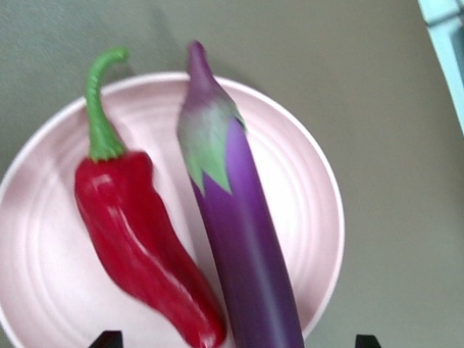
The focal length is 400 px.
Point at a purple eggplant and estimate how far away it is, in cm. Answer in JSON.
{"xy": [251, 264], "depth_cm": 20.9}
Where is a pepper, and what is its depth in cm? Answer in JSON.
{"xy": [142, 253], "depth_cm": 20.1}
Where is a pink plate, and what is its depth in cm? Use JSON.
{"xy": [55, 299], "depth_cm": 22.1}
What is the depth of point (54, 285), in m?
0.220
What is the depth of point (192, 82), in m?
0.195
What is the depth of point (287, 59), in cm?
24.6
